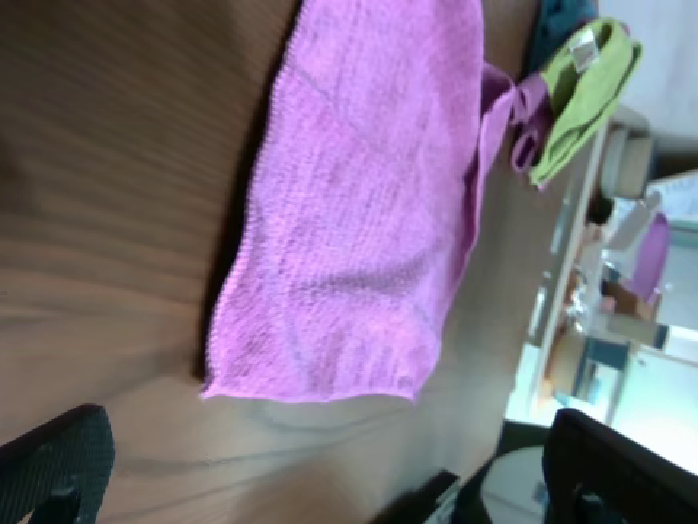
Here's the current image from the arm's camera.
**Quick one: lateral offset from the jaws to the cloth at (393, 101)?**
right 42 millimetres

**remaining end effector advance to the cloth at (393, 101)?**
approximately 226 millimetres

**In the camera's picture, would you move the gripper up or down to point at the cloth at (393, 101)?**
up

